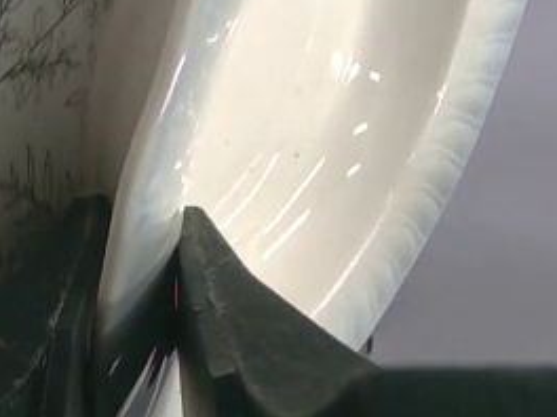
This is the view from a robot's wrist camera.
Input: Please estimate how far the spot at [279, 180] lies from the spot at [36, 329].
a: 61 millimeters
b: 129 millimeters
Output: b
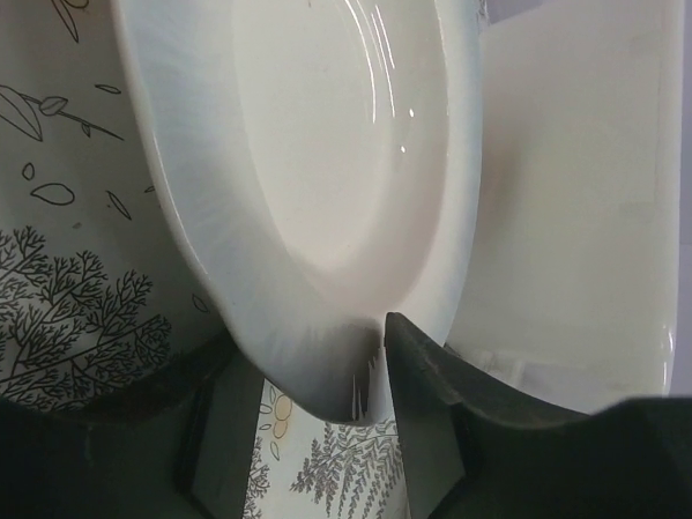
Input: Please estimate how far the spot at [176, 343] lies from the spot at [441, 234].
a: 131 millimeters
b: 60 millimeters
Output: a
